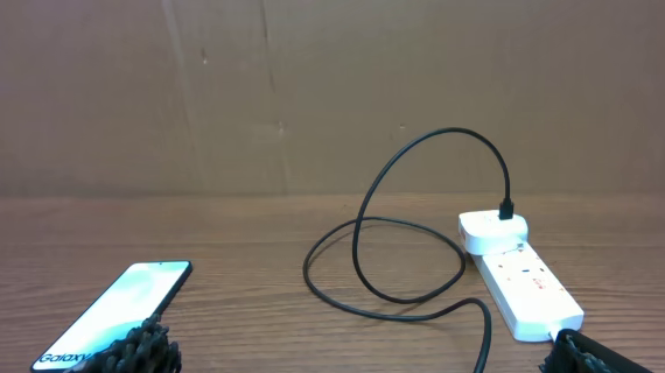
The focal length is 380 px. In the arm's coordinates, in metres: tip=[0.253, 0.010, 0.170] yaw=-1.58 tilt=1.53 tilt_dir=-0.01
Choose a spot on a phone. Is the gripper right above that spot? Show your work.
Phone: at (140, 293)
Where the gripper would land: below the image
Gap right in the image ≈ -0.252 m
Gap up in the image ≈ 0.246 m
Image right, in the arm's axes = (cos(yaw), sin(yaw)) = (cos(-1.58), sin(-1.58)) = (-0.009, -1.000)
Image up, in the arm's axes = (-sin(yaw), cos(yaw)) = (1.000, -0.009)
Move = gap right × image right + gap up × image up = -0.252 × (-0.009, -1.000) + 0.246 × (1.000, -0.009) = (0.248, 0.250) m
Target = tip + move = (0.253, 0.010) + (0.248, 0.250) = (0.501, 0.260) m
Distance to move = √(0.248² + 0.250²) = 0.352 m
Lined up (within 0.02 m)? 0.352 ≥ 0.02, so no
